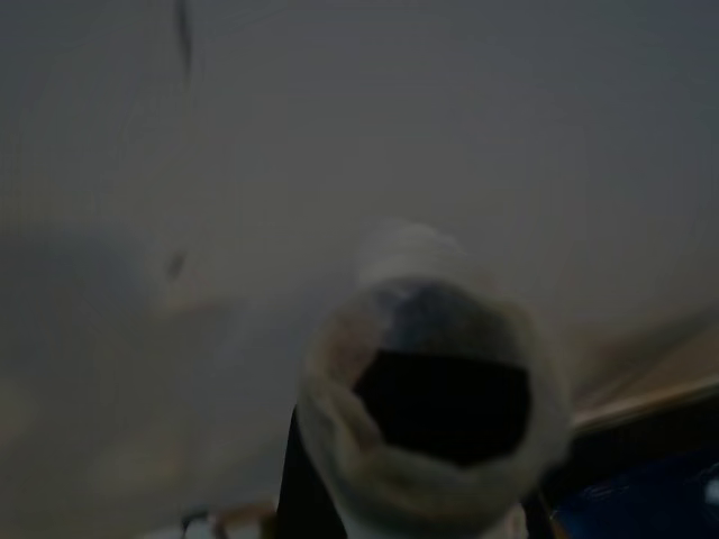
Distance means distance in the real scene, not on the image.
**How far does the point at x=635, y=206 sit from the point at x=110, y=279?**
About 32 centimetres, straight-line.

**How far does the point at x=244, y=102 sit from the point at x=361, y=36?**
About 5 centimetres, straight-line.

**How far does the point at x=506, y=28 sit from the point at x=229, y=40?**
About 11 centimetres, straight-line.

